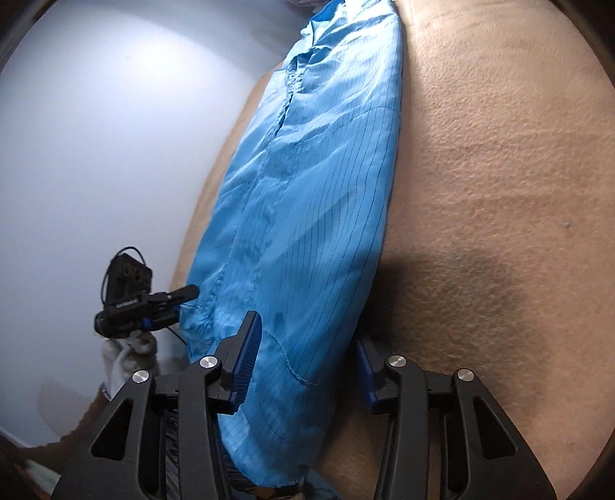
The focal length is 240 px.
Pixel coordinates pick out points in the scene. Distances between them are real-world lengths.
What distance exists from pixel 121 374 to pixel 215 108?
2.104 ft

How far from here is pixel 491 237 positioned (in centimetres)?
7.7

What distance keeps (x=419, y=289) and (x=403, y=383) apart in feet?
0.154

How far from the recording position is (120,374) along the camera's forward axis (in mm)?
207

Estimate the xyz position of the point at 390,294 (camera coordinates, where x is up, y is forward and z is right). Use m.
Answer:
(-0.017, 0.109, 0.042)

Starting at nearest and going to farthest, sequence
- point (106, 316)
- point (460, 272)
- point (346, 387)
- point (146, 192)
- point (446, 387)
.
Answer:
point (446, 387) < point (460, 272) < point (346, 387) < point (106, 316) < point (146, 192)

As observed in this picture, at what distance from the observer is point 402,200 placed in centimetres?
11.9

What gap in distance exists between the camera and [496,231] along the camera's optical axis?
0.245 ft

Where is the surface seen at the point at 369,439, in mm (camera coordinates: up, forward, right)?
(-91, 91, 33)

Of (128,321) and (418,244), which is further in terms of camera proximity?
(128,321)

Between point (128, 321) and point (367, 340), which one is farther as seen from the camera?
point (128, 321)

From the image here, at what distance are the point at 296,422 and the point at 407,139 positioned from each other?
6.97 inches

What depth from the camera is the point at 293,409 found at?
0.348 ft

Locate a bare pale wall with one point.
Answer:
(96,134)

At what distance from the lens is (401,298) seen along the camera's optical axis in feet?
0.341

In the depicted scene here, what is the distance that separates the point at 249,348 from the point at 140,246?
468mm

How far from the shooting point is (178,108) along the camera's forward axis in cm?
45.1

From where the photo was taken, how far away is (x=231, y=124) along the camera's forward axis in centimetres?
55.2
